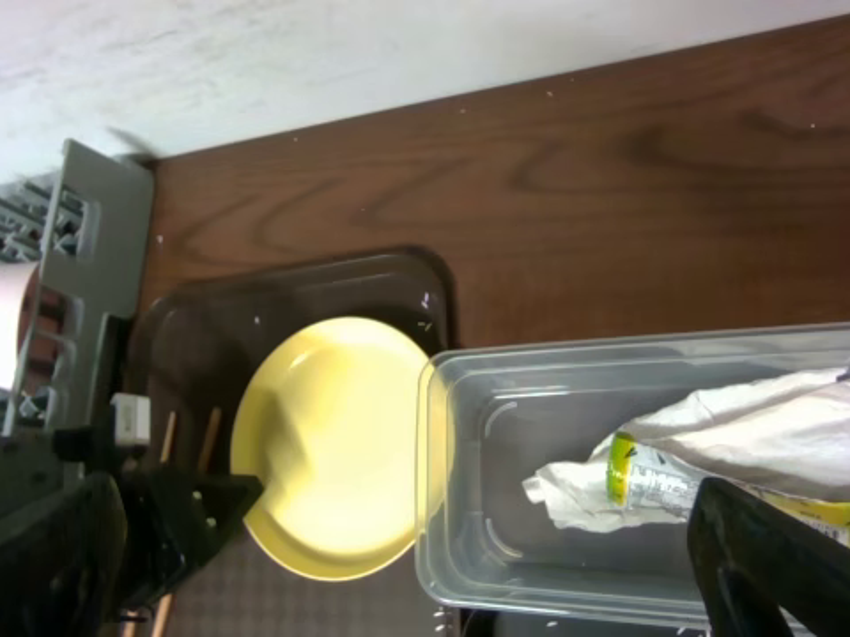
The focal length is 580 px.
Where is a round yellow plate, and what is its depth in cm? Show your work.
Position in the image: (323, 439)
Endpoints: (316, 577), (334, 319)
Size in the image = sqrt((334 - 316)^2 + (577 - 319)^2) = 259 px
Real size ≈ 18.9 cm
Distance from the camera = focal length * real size / size in the image = 580 * 18.9 / 259 = 42.3 cm
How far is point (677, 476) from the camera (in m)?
0.324
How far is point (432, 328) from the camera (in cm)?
43.9
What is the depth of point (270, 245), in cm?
52.1
